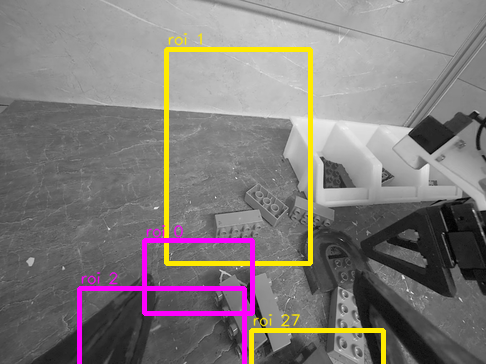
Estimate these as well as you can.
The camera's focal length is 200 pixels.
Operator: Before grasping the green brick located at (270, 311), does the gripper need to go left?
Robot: Nope
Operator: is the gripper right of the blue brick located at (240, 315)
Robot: Yep
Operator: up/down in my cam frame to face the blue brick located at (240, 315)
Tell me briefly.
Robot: Down in the wrist-cam view.
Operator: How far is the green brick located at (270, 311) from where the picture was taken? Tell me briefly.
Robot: 8.1 inches, roughly.
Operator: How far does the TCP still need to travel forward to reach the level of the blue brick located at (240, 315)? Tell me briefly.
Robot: Around 2.3 inches to go.
